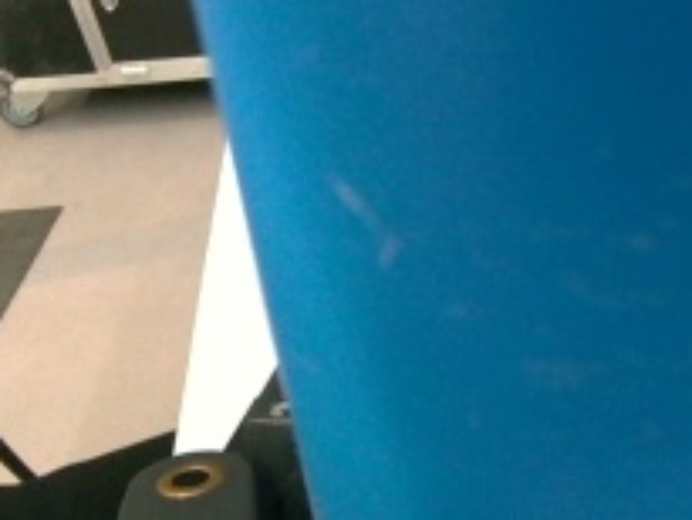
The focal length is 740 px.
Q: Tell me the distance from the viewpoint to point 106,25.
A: 1.8m.
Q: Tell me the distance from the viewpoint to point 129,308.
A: 1.4m.
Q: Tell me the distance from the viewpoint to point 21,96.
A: 2.1m.
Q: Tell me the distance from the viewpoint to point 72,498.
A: 0.4m.
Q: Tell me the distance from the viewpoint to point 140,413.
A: 1.2m.
